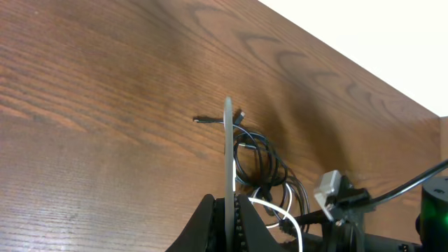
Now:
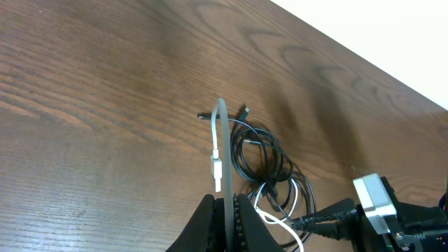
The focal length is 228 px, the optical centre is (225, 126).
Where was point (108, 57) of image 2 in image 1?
[104, 60]
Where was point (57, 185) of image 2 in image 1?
[49, 187]
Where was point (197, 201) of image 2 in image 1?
[191, 204]
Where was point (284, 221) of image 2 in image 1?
[277, 226]
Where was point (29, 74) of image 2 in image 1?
[23, 75]
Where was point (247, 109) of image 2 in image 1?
[242, 113]
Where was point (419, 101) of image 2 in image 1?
[412, 108]
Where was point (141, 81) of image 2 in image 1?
[137, 84]
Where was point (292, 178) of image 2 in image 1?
[286, 183]
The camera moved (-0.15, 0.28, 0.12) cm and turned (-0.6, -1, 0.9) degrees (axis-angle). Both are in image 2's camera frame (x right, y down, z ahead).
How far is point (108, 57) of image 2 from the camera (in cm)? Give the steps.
In image 1: (104, 60)
Lens distortion: small
Corrected for the turn = (104, 60) rotated by (0.6, 1, -0.9) degrees = (108, 60)
Disparity in y = 60 − 57 = 3 px, too small to triangulate
Depth ≈ 32.6 cm
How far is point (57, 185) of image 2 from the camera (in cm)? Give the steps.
In image 1: (49, 187)
Lens distortion: small
Corrected for the turn = (49, 187) rotated by (0.6, 1, -0.9) degrees = (57, 186)
Disparity in y = 186 − 185 = 1 px, too small to triangulate
Depth ≈ 28.2 cm
